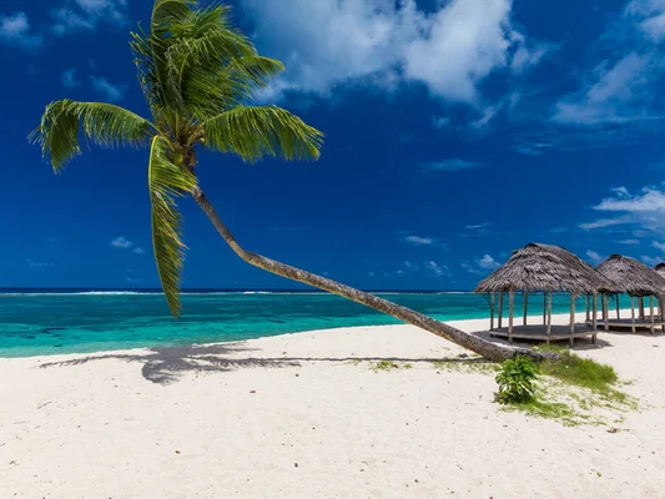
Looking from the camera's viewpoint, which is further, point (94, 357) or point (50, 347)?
point (50, 347)

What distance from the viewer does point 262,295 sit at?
261ft

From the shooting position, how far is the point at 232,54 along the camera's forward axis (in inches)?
355

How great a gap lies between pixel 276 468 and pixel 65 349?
1178 centimetres

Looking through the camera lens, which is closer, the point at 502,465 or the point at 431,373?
the point at 502,465

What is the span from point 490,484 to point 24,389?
7129mm

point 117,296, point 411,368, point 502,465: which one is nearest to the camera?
point 502,465

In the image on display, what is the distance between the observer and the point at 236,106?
921 cm

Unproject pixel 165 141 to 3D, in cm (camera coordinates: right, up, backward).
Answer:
(-335, 216, -870)

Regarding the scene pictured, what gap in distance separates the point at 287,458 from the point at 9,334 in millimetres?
17669

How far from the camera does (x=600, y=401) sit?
23.2 ft

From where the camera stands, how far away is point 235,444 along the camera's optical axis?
481 cm

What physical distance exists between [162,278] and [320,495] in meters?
5.06

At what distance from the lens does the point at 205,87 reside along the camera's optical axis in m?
8.77

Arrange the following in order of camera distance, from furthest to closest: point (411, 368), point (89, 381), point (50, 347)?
1. point (50, 347)
2. point (411, 368)
3. point (89, 381)

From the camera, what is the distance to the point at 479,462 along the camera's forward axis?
178 inches

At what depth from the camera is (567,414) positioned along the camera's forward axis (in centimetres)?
616

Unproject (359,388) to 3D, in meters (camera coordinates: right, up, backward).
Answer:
(0.45, -2.30, -7.23)

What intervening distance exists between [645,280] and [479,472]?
15.7 meters

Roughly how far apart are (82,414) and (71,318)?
22587 mm

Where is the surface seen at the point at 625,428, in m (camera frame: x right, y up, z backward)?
(3.82, -2.34, -5.77)

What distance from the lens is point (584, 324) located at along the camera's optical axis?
57.1 feet

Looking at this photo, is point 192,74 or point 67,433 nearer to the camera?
point 67,433
